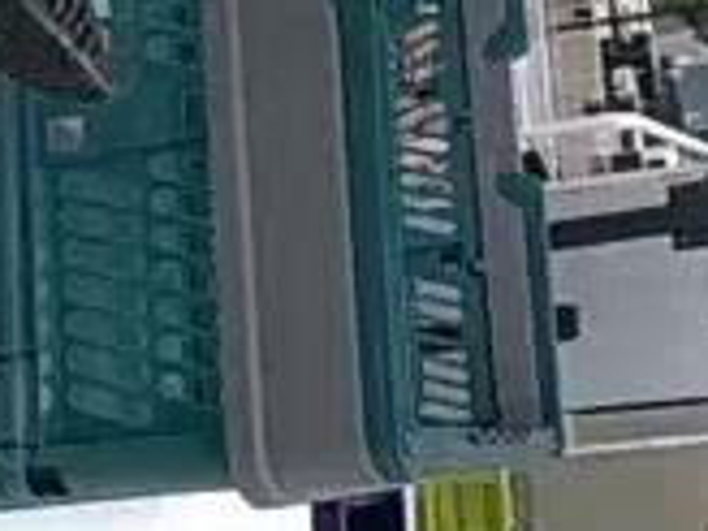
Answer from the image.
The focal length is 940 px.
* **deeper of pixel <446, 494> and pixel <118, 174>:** pixel <446, 494>
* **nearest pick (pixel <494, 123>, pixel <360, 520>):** pixel <494, 123>
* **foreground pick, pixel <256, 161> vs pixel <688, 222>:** pixel <256, 161>
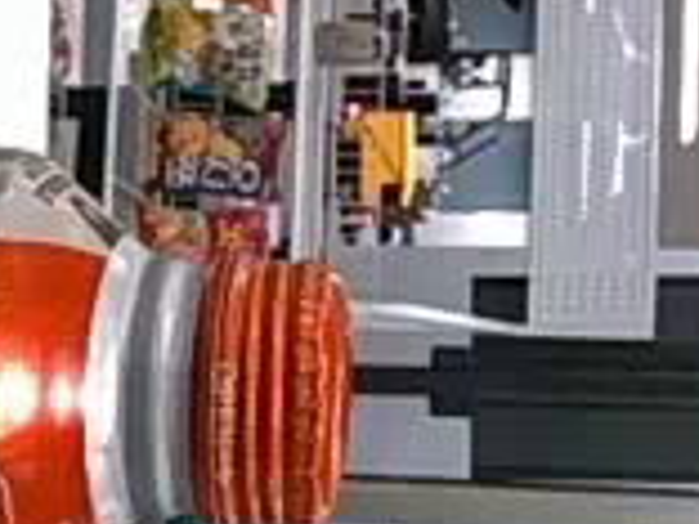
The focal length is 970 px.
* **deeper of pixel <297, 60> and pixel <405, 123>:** pixel <405, 123>
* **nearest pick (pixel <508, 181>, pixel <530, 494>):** pixel <530, 494>
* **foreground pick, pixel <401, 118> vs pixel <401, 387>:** pixel <401, 387>
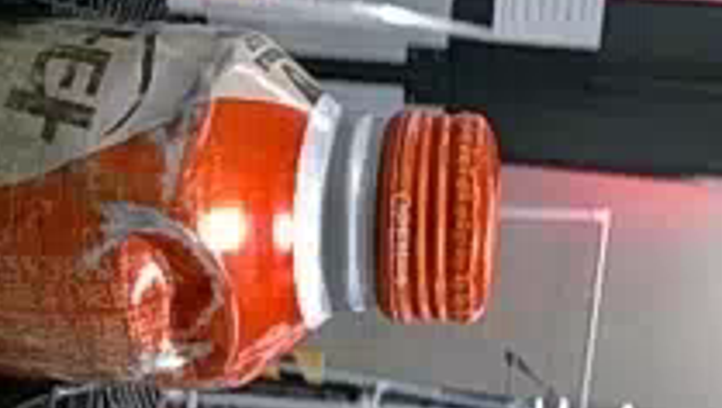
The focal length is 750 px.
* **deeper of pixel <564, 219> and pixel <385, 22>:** pixel <564, 219>
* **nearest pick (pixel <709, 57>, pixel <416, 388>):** pixel <709, 57>
